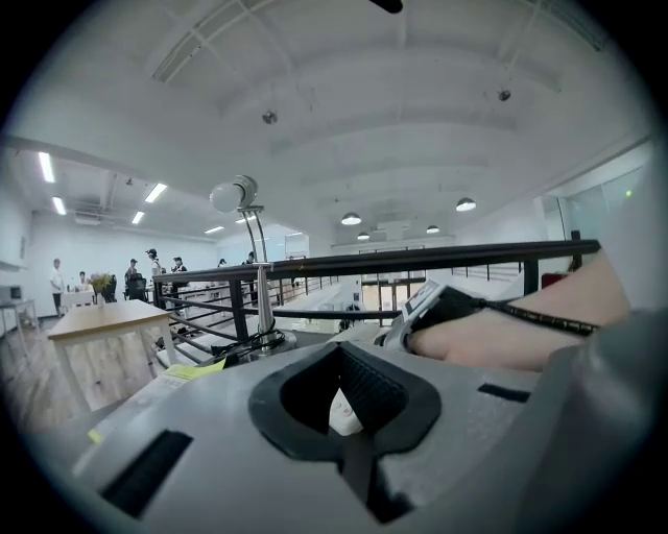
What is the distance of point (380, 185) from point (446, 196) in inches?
103.12

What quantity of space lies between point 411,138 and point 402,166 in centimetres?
95.3

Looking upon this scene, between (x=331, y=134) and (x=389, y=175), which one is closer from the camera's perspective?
(x=331, y=134)

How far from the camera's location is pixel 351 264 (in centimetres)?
56.7

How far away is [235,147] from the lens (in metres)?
2.164

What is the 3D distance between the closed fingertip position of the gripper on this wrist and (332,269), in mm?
488

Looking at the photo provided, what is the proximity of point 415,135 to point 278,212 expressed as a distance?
370.0 cm

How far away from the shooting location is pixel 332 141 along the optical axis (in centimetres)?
288.0

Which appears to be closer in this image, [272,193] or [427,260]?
[427,260]

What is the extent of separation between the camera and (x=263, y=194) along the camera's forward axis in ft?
10.400

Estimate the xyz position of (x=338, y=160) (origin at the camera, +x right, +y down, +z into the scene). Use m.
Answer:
(0.093, -2.625, 3.475)

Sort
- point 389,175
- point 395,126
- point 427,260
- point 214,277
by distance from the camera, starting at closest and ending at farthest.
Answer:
point 427,260
point 214,277
point 395,126
point 389,175

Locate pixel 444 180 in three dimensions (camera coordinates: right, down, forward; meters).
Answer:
(3.380, -2.627, 3.949)

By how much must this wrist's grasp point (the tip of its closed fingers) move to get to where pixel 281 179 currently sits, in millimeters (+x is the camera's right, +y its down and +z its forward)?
(-1359, -2215, 3452)

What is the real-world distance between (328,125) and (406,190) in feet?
11.009

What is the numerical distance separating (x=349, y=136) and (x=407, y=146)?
54.90 inches

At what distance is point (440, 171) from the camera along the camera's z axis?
3.599 metres

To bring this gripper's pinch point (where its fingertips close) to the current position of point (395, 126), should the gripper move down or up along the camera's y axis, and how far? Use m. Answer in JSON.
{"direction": "up", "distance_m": 2.857}

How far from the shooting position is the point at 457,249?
47.1 cm

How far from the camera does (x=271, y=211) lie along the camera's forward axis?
11.652 ft

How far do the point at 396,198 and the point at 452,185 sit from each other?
6.485 feet

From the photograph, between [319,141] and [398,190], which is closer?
[319,141]

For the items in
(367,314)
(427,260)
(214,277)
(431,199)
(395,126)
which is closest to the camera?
(427,260)

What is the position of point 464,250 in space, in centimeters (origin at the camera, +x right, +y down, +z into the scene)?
(45.7, -5.2, 46.0)

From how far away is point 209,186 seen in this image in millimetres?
1978

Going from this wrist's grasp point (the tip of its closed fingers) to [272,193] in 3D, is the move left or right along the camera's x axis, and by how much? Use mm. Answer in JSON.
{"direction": "left", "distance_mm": 1497}

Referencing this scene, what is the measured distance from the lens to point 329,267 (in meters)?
0.594
